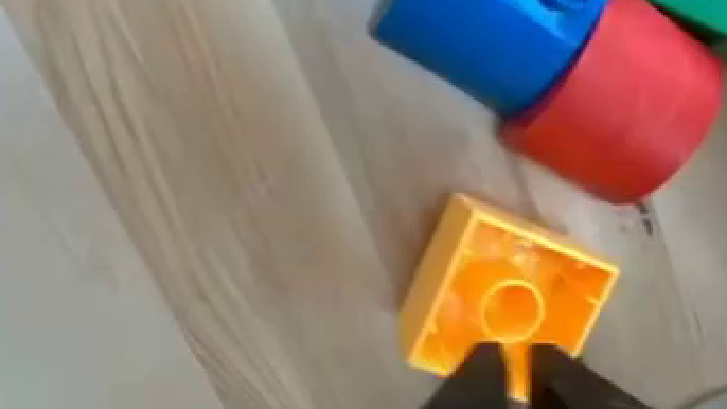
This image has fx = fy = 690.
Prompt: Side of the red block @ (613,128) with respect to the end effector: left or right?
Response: right

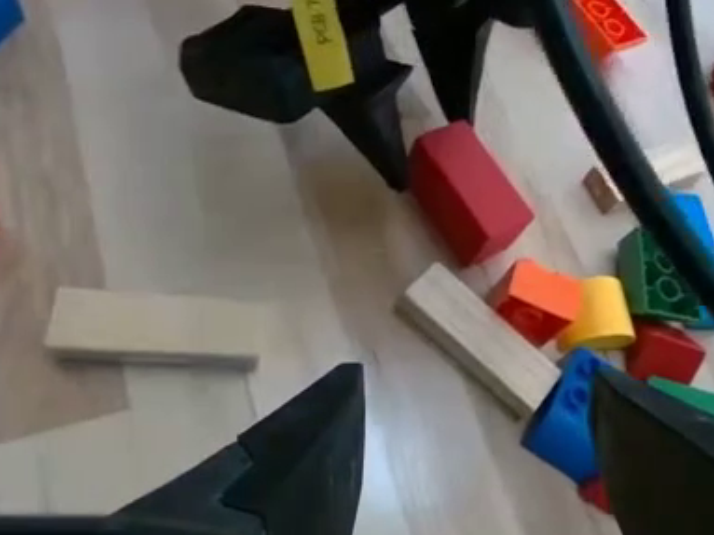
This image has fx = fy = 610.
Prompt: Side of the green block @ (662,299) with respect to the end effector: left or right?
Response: right

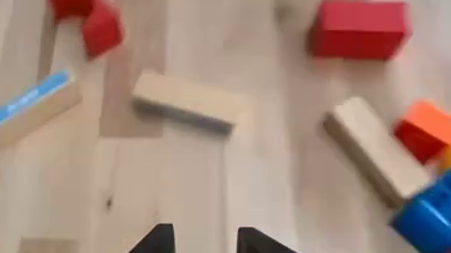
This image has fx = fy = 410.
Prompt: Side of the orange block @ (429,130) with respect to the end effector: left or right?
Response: right

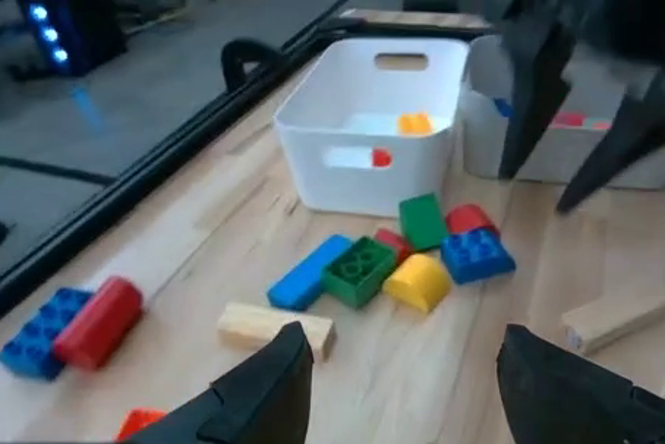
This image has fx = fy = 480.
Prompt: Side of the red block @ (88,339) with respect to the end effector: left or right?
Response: left

